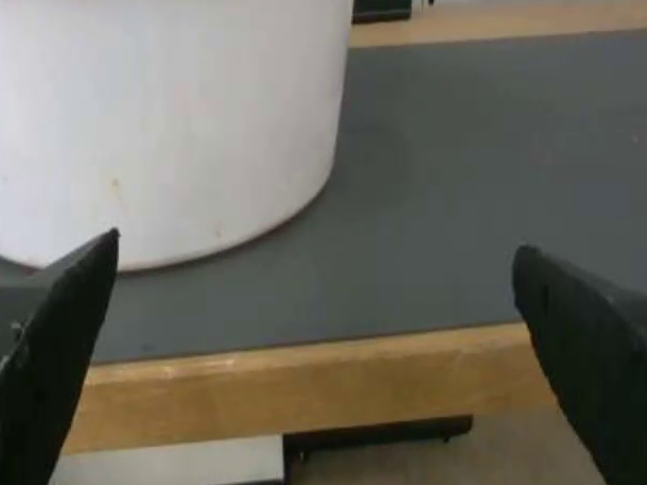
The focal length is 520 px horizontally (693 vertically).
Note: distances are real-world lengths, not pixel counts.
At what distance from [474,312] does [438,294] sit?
0.014 m

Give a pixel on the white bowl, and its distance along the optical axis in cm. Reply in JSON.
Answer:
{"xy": [116, 89], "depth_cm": 17.0}

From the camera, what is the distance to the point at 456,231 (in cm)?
22.8

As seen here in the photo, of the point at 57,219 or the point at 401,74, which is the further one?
the point at 401,74

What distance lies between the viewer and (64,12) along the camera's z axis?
0.510ft

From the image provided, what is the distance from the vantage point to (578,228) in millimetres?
229

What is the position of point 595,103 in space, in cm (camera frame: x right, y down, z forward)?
(18.2, -7.0, 36.6)

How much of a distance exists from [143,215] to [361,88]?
0.820 feet

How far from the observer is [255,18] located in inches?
7.12

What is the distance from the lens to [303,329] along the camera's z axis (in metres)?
0.179

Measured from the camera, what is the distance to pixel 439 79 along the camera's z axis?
0.429 m

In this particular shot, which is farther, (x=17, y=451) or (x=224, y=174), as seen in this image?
(x=224, y=174)

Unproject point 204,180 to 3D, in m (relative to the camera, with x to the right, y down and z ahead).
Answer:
(-0.047, -0.018, 0.198)

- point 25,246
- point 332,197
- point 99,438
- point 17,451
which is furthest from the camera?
point 332,197

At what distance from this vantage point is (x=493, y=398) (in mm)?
186

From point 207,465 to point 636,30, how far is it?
0.898 m

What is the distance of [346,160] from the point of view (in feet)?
0.965

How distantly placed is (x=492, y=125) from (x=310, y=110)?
16.0 centimetres
